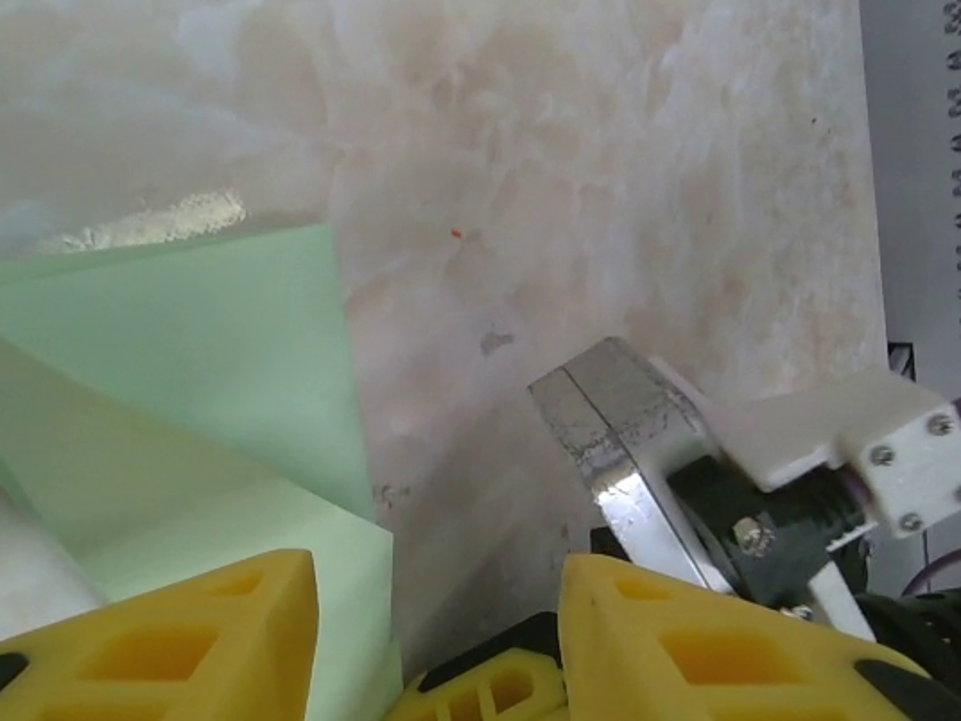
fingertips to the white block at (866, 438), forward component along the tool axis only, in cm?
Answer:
Around 1.6 cm forward.
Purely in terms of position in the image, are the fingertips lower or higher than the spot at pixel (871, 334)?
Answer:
In the image, the fingertips appear lower than the spot at pixel (871, 334).
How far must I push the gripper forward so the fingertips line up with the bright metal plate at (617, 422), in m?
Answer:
Looks like 0.029 m.
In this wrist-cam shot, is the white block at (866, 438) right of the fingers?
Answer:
yes
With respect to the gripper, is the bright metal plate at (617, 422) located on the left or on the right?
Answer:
Right, no doubt.
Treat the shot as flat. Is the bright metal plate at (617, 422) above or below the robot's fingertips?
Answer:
In the shot, the bright metal plate at (617, 422) is above the robot's fingertips.
